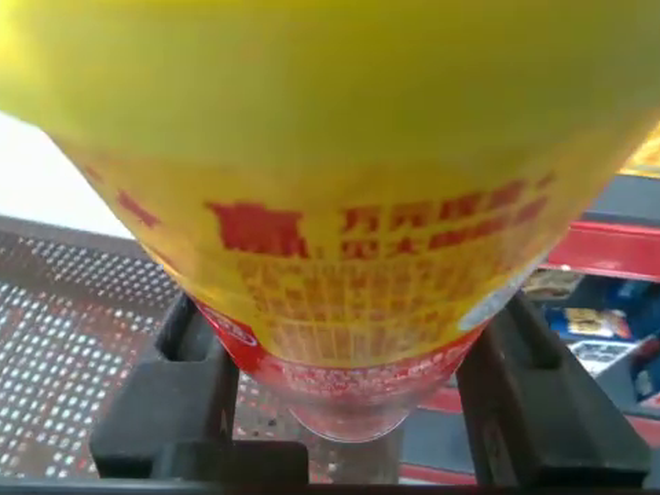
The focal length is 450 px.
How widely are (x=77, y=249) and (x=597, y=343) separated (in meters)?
0.60

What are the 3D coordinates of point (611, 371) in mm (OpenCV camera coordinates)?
(406, 181, 675)

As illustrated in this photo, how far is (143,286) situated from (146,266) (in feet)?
0.07

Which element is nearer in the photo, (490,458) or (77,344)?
(490,458)

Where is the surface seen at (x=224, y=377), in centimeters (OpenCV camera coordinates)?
(-1.8, 2.2, 7.6)

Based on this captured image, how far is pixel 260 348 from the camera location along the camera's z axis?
0.06m

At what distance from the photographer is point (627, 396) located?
2.179ft

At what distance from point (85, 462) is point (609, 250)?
1.438ft

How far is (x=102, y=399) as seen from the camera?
0.37 metres

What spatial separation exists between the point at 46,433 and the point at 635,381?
2.426 ft

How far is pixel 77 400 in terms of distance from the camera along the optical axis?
0.37 metres

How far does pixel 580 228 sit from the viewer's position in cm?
34.5

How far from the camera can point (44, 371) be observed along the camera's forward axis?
0.38m

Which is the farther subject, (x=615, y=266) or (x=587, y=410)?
(x=615, y=266)

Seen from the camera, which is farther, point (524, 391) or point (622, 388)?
point (622, 388)

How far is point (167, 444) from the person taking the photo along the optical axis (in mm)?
63

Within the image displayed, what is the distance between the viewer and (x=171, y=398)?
0.229 ft
